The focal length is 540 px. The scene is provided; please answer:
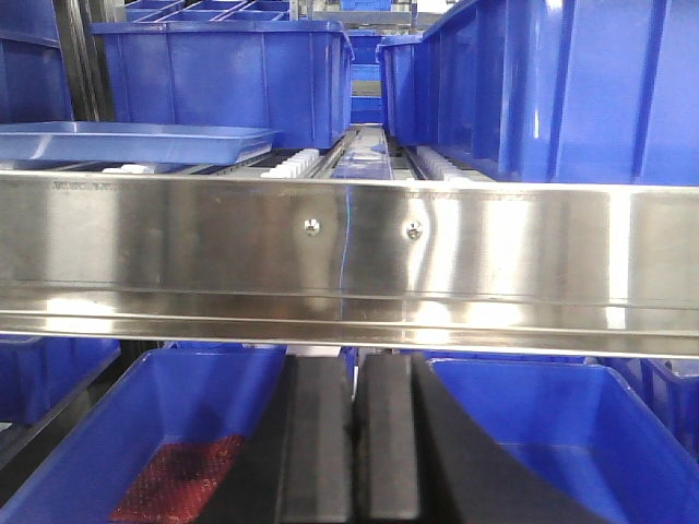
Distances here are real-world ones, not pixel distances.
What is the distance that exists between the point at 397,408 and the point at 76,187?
0.899 feet

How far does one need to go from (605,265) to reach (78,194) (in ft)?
0.977

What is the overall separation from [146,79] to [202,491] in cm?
60.5

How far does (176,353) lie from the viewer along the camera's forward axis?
0.897 metres

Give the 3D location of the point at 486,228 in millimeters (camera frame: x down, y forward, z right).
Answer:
(-8, 297, 76)

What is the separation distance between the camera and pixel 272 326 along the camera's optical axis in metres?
0.324

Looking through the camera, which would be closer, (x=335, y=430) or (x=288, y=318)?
(x=335, y=430)

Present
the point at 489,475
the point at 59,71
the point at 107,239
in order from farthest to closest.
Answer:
the point at 59,71, the point at 107,239, the point at 489,475

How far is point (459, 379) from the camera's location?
916 millimetres

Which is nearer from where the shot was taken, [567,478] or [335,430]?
[335,430]

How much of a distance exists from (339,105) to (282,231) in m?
0.590

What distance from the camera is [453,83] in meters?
0.649

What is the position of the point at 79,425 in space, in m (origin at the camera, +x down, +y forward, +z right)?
(0.232, 0.696, -0.344)

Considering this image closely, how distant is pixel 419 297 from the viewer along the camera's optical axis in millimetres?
312

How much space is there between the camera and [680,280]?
303 mm

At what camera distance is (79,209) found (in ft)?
1.016

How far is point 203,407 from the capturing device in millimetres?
921

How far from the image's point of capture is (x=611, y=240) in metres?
0.297

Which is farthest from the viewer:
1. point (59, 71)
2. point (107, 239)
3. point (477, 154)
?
point (59, 71)

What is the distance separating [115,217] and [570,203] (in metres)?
0.252

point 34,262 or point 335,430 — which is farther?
point 34,262

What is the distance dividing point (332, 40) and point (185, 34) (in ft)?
0.666

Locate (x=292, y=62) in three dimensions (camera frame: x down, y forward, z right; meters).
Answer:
(-0.253, 0.754, -0.079)
